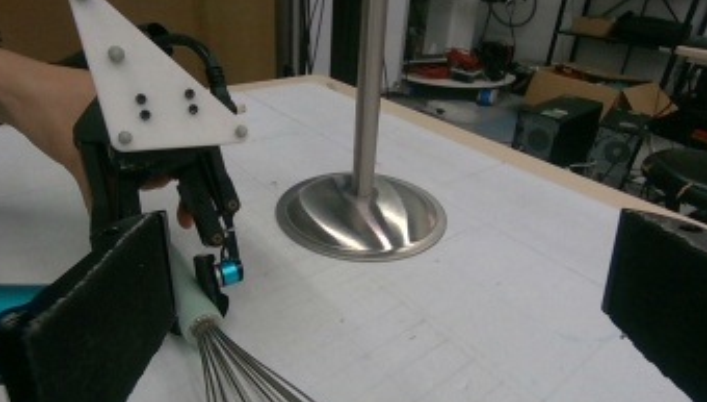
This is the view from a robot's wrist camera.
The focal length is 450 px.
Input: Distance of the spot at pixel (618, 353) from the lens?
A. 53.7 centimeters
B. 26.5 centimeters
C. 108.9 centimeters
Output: B.
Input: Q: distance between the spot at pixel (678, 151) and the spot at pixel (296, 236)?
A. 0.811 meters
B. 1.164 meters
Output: B.
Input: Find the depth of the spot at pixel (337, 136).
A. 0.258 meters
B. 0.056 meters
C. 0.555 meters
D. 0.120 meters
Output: C.
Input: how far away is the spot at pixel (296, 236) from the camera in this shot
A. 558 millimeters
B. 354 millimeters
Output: B.
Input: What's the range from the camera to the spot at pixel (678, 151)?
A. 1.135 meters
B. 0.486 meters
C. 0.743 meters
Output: A.
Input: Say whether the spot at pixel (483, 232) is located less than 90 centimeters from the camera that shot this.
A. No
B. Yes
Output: B.
